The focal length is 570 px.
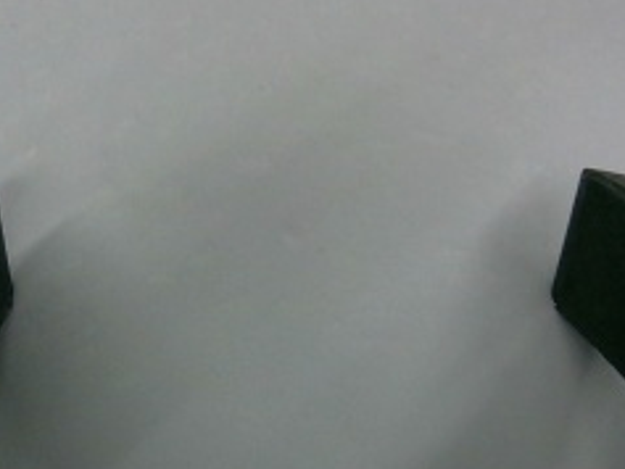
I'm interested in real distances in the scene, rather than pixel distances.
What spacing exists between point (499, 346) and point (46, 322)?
96mm

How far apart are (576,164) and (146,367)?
0.107 metres

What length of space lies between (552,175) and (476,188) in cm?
1.8

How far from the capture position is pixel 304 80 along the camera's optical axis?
13.8 cm

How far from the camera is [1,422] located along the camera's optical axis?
111 mm

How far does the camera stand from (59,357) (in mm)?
116

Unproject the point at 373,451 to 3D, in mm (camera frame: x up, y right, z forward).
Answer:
(-44, 12, 120)

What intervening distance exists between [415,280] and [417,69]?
0.170 ft

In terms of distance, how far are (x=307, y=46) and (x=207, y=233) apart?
5.2cm

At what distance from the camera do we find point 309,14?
0.466 feet

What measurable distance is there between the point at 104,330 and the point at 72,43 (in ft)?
0.234

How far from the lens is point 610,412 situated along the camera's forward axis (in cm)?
12.7

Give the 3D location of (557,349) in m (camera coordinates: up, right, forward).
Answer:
(-0.024, 0.051, 0.129)

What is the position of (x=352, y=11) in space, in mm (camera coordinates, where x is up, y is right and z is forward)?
(56, 10, 143)

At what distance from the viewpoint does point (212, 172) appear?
130mm

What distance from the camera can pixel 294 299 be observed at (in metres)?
0.125

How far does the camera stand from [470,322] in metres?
0.128

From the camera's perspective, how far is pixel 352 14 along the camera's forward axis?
0.142m
